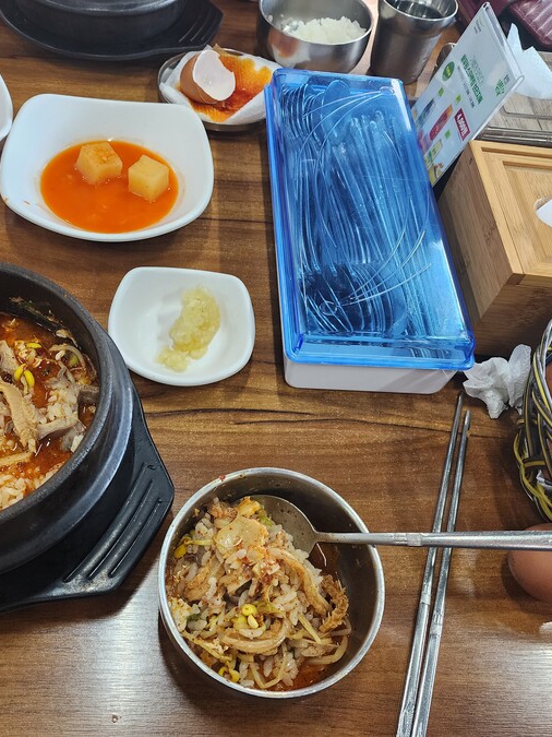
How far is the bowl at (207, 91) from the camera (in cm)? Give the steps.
Edges: (158, 78), (271, 78)
Physical span ≈ 10.2 cm
Apparent span = 271 - 158 = 113 px
Focal length ≈ 650 px
Distance = focal length × physical span / apparent span = 650 × 10.2 / 113 = 58.7 cm
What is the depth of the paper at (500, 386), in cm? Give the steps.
Edges: (530, 346), (491, 418)
Physical span ≈ 5.5 cm
Apparent span = √((530 - 491)² + (418 - 346)²) = 82 px
Distance = focal length × physical span / apparent span = 650 × 5.5 / 82 = 43.6 cm
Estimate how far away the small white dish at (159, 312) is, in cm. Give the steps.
Edges: (107, 326), (255, 326)
Physical span ≈ 9.4 cm
Apparent span = 255 - 107 = 148 px
Distance = focal length × physical span / apparent span = 650 × 9.4 / 148 = 41.3 cm
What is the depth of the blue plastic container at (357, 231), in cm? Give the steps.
Edges: (357, 76), (382, 392)
Physical span ≈ 23.0 cm
Apparent span = √((382 - 357)² + (392 - 76)²) = 317 px
Distance = focal length × physical span / apparent span = 650 × 23.0 / 317 = 47.2 cm
